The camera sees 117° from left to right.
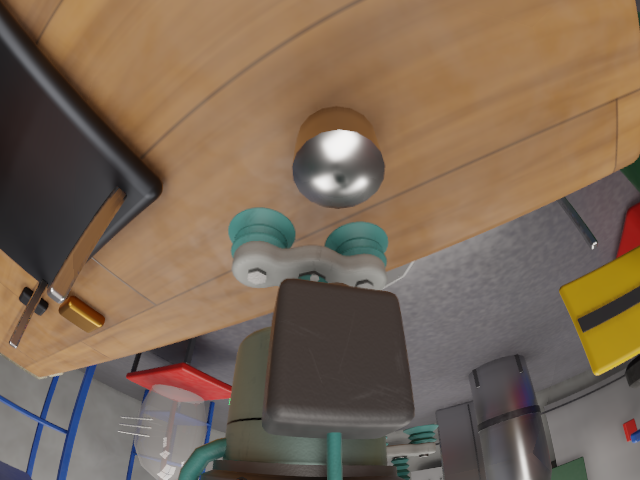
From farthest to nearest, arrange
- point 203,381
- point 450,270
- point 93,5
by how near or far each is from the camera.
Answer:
point 203,381, point 450,270, point 93,5

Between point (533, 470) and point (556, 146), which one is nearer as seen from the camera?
point (556, 146)

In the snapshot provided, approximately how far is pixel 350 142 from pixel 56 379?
3.695m

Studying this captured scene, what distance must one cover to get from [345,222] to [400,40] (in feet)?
0.459

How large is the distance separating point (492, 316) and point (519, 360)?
1.038 m

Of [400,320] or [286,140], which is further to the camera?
[286,140]

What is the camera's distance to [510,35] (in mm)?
136

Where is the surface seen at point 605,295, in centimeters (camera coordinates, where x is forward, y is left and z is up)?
(58.4, -76.0, -14.8)

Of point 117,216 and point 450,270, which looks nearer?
point 117,216

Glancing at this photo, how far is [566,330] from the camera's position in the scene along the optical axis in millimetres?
2251

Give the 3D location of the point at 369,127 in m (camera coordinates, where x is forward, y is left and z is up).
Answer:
(0.174, -0.029, 0.066)

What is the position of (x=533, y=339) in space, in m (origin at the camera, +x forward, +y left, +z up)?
(2.303, -1.939, -0.904)

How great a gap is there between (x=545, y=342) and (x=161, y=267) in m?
3.284

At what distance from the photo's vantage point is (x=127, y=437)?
3.492m

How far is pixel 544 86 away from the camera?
0.156 metres

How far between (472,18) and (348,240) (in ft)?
0.482

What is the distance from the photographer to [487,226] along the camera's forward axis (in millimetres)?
245

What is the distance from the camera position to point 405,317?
1925 millimetres

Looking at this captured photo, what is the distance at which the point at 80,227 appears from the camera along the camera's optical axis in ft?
0.721

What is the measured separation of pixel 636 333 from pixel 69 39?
1.076 m

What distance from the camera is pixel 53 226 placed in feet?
0.718

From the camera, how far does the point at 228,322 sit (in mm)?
356

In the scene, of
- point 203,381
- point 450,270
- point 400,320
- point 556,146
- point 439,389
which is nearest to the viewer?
point 400,320
